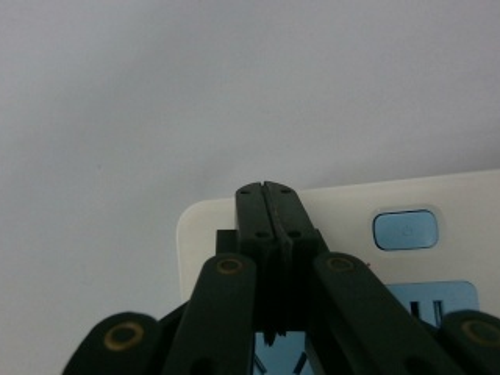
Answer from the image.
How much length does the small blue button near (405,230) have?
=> It measures roughly 1.8 cm.
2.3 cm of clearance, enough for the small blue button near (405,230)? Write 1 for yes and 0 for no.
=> 1
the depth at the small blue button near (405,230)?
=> 10.3 cm or so.
